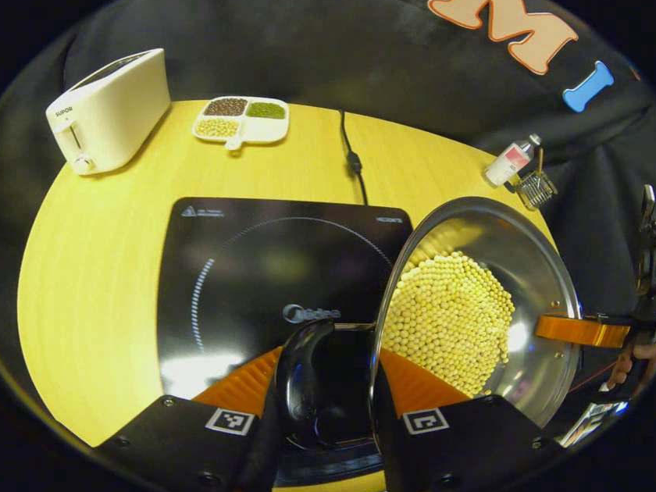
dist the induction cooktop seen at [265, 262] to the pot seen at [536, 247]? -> 26.2 cm.
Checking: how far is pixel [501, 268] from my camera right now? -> 21.8 cm.
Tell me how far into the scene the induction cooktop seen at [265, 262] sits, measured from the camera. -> 21.7 cm.
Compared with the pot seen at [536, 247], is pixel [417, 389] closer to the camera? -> Yes.
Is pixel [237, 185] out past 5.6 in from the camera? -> Yes.
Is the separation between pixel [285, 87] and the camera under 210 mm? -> No.
